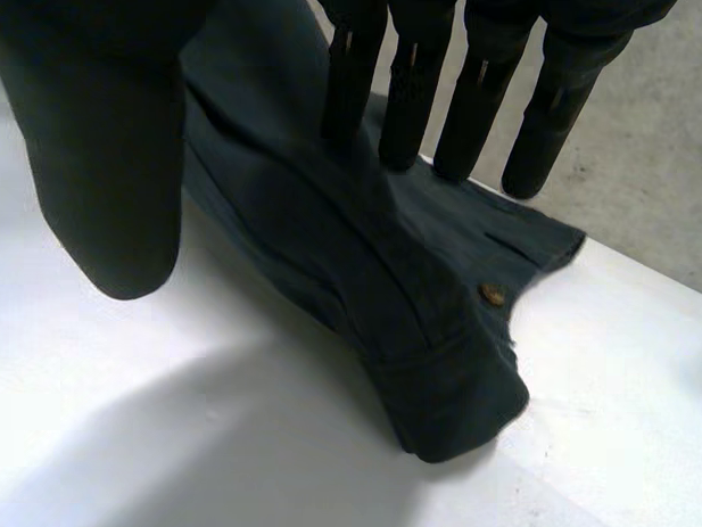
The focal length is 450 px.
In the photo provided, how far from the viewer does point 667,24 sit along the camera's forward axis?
54.2cm

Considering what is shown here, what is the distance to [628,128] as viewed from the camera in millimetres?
587

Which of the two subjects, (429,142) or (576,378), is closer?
(576,378)

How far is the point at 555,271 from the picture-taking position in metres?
0.418

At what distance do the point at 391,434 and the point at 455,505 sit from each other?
0.112ft

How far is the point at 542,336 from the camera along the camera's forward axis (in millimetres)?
291

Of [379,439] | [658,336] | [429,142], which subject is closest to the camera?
[379,439]

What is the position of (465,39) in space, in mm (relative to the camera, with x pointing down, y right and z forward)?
(-329, 168, 654)

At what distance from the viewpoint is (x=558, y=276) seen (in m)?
0.408

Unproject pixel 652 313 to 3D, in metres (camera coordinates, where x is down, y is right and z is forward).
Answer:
(0.047, 0.284, 0.421)

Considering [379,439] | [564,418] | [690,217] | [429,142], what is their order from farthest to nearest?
[429,142] > [690,217] > [564,418] > [379,439]

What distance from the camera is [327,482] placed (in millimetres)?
149

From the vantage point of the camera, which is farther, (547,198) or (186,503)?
(547,198)

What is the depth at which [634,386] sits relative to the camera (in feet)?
0.906

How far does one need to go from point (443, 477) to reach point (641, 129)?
597 mm

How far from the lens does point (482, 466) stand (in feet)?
0.574

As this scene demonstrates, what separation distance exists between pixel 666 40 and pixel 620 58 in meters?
0.048

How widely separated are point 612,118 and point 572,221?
14.5 cm

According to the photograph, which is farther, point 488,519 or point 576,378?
point 576,378

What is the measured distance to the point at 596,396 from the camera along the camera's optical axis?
250 millimetres

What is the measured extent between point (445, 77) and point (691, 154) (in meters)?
0.341

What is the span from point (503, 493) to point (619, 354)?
195 millimetres

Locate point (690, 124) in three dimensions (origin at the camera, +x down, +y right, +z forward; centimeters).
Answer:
(-17.3, 42.3, 55.6)
